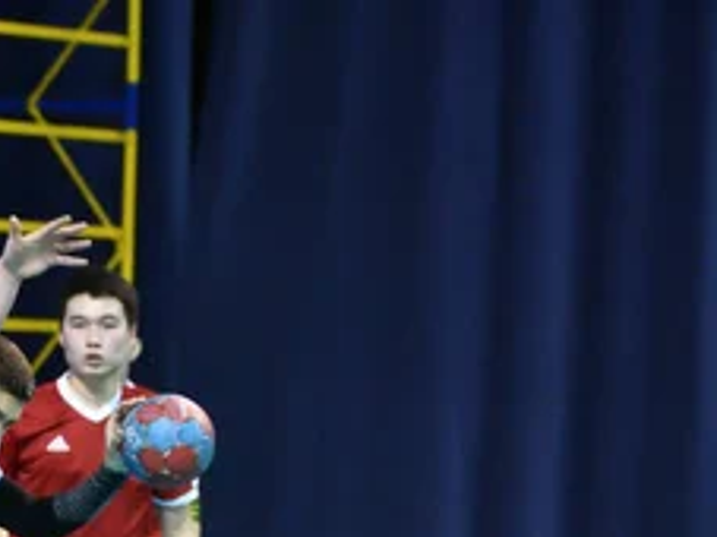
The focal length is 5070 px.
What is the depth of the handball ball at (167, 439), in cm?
1119.0
